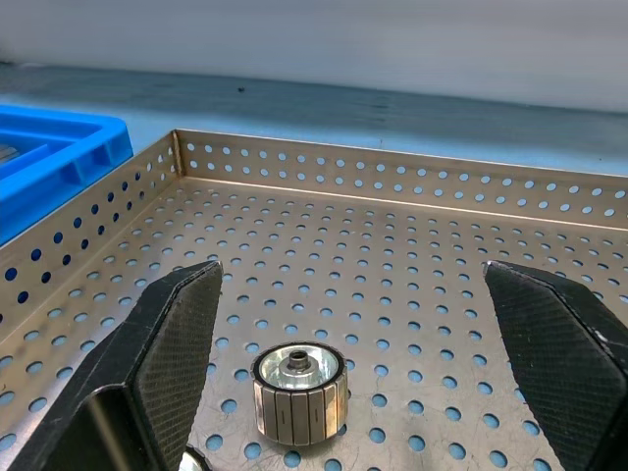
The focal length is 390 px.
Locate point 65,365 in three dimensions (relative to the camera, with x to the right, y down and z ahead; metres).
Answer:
(-0.111, 0.058, 0.172)

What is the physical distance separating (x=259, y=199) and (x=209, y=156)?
2.41 inches

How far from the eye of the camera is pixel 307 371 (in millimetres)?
145

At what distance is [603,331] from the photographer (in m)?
0.07

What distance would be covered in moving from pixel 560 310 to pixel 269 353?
0.354 ft

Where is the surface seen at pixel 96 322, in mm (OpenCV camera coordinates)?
(-109, 44, 194)

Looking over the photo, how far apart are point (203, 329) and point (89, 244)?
0.18m

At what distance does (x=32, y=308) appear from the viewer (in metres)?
0.20

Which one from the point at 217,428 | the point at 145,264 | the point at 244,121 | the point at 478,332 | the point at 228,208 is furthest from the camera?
the point at 244,121

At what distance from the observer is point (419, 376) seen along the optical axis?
0.17 meters

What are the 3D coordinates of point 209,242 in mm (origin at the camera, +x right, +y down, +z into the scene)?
(-65, 4, 252)

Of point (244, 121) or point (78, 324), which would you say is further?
point (244, 121)

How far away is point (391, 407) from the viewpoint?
15.8 cm

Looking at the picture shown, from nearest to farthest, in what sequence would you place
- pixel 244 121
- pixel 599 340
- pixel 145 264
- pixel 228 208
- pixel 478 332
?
pixel 599 340 < pixel 478 332 < pixel 145 264 < pixel 228 208 < pixel 244 121

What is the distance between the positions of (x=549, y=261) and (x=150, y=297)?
0.25 meters

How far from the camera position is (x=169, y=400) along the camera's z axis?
0.07m

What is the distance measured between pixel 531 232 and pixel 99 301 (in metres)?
0.28

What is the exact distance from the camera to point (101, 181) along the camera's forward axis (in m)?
0.23

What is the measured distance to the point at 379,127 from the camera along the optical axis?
42.7 centimetres

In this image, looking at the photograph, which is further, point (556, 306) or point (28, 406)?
point (28, 406)

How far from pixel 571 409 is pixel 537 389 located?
1.0 cm

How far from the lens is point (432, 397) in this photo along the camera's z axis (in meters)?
0.16

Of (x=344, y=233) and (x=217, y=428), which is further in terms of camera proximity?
(x=344, y=233)
